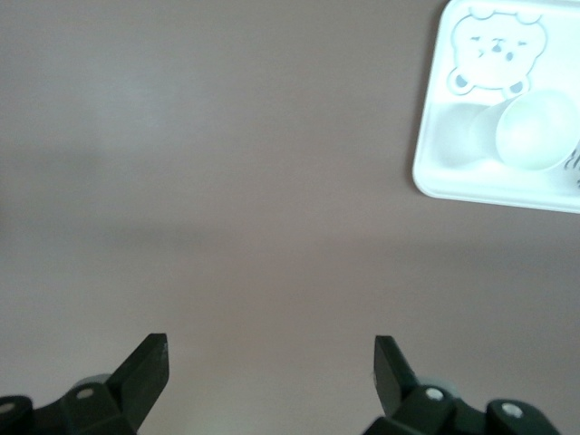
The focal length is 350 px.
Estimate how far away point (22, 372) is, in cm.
51.0
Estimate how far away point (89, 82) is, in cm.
40.8
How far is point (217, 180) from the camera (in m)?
0.431
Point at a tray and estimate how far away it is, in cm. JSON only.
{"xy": [502, 52], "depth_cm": 38.2}
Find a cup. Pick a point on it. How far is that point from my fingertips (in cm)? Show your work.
Where the fingertips would meet: at (270, 354), depth ≈ 16.4 cm
Cup: at (530, 131), depth ≈ 40.2 cm
Ahead = object depth - fingertip depth = 40.2 - 16.4 = 23.8 cm
Right of the fingertips ≈ 28.5 cm
Down from the fingertips ≈ -16.6 cm
Total distance = √(ahead² + right² + down²) = √(23.8² + 28.5² + (-16.6)²) = 40.7 cm
